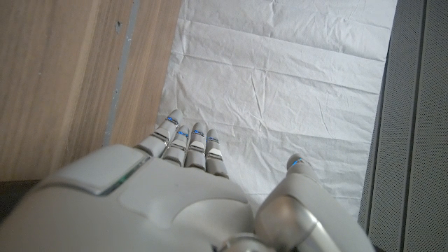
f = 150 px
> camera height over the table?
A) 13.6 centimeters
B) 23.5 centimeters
A
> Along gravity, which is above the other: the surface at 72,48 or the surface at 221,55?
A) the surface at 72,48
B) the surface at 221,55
B
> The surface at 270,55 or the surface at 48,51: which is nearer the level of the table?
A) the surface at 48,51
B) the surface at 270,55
A
